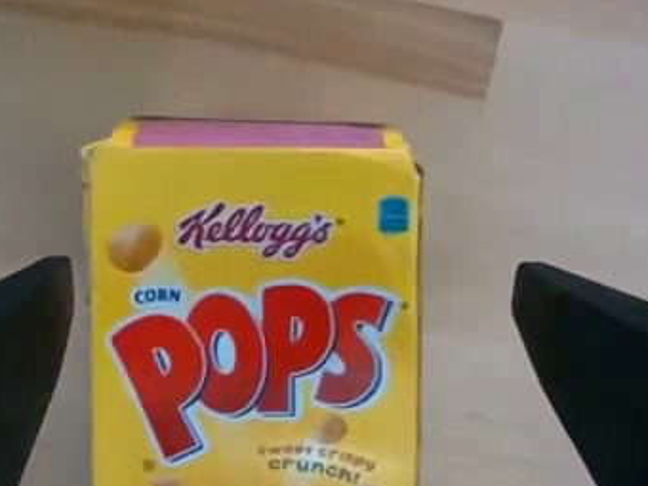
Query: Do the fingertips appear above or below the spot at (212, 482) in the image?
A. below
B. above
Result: B.
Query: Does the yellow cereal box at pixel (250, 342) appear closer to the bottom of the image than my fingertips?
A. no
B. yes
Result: B.
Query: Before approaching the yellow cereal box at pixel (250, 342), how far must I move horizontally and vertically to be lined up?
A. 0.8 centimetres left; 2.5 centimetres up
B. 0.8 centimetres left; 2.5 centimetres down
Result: B.
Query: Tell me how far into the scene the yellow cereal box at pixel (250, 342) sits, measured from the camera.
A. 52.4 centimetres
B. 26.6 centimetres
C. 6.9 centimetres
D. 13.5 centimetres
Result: D.
